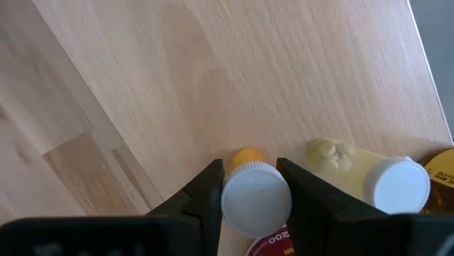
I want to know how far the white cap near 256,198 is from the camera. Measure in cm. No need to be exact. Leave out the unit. 8
